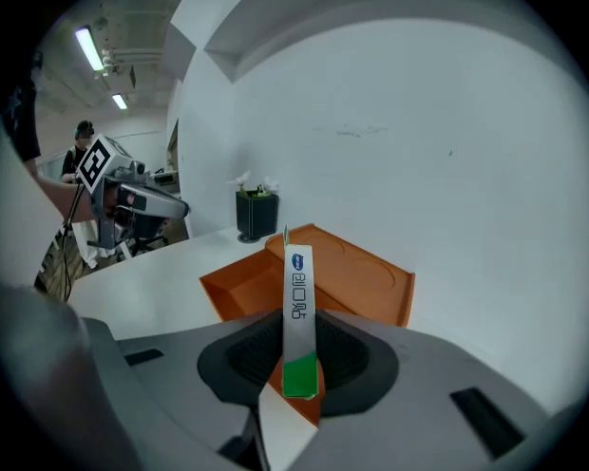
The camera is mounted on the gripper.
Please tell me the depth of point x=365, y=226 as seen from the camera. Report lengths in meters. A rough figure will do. 0.30 m
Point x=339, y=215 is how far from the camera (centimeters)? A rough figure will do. 34 cm
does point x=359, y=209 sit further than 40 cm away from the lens nope
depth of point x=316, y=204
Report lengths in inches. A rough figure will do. 15 in
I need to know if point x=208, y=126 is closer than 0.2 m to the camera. nope
